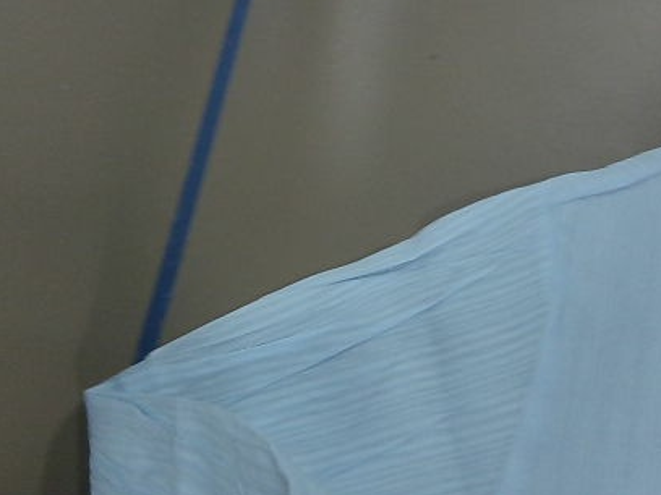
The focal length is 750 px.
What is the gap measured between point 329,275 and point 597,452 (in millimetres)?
161

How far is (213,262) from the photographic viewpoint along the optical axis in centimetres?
39.9

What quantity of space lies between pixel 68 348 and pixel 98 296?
29mm

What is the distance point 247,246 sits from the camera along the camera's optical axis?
15.86 inches

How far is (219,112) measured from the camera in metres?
0.425

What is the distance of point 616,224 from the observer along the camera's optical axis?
420 mm

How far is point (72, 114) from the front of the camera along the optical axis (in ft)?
1.375

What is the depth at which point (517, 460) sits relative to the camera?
0.378 m

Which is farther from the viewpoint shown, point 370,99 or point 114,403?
point 370,99

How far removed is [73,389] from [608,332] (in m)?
0.276

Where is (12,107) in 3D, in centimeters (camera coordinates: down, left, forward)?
(-7.8, 17.8, 41.8)

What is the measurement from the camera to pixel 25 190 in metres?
0.404

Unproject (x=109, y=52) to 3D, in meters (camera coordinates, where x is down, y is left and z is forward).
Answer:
(-0.113, 0.128, 0.432)

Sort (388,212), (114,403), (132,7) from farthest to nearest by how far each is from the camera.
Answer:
(132,7) > (388,212) > (114,403)

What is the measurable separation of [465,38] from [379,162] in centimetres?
10.0

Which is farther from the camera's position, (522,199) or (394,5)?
(394,5)

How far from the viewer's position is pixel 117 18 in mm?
439

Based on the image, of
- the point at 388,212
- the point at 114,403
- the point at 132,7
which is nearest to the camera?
the point at 114,403

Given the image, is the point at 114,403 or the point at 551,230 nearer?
the point at 114,403

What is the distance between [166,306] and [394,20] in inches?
8.58

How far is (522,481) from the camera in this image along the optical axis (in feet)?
1.231

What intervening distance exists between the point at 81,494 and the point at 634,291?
300 mm

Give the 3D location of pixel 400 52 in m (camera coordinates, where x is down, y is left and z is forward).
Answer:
(-0.117, -0.042, 0.445)
